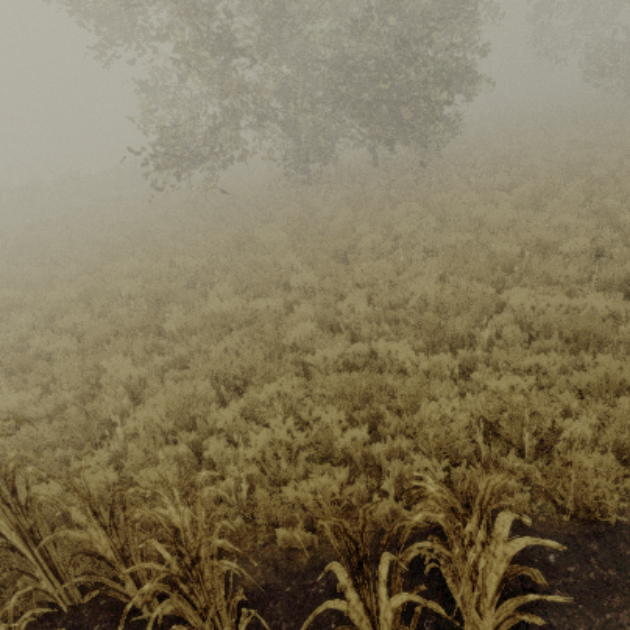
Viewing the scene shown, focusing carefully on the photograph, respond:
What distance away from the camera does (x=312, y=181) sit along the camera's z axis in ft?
68.2

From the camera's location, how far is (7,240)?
20.9m

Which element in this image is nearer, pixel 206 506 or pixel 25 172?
pixel 206 506

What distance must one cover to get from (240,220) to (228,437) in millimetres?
11573

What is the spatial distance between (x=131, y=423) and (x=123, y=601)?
233cm

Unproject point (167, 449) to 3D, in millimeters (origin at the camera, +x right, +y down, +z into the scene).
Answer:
(-1668, 1560, 5810)

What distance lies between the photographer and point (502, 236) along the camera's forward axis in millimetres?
10696

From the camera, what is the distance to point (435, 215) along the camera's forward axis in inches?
502

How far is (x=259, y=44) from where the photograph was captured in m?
14.3

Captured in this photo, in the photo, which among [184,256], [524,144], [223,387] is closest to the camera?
[223,387]

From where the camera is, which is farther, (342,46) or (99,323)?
(342,46)

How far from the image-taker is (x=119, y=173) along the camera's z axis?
34659mm

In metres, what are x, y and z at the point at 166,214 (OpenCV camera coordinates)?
(-5.43, -3.68, 19.15)

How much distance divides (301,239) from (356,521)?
374 inches

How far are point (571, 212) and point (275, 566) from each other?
35.1ft

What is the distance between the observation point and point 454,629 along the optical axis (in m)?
3.67

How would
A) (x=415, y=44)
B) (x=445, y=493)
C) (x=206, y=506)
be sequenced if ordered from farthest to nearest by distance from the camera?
1. (x=415, y=44)
2. (x=206, y=506)
3. (x=445, y=493)

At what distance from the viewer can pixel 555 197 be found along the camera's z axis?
43.8ft

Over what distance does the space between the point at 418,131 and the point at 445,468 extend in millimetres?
15000

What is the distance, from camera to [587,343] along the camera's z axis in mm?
6750

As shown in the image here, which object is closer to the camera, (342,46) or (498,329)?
(498,329)

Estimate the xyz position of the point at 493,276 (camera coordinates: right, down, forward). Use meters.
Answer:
(3.27, -0.68, 8.87)
